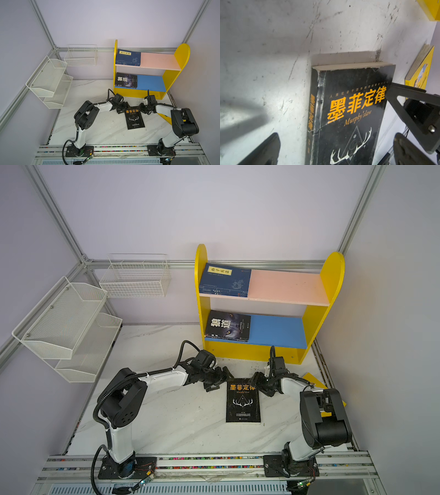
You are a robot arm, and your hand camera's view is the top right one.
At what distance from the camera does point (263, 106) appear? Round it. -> about 10 cm
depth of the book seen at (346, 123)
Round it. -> about 16 cm
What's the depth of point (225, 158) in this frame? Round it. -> about 10 cm
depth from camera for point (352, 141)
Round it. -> about 18 cm
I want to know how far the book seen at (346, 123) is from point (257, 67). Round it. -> about 11 cm
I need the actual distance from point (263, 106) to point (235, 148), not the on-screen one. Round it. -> about 3 cm
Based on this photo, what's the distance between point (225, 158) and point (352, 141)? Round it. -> about 14 cm
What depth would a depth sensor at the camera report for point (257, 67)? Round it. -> about 9 cm
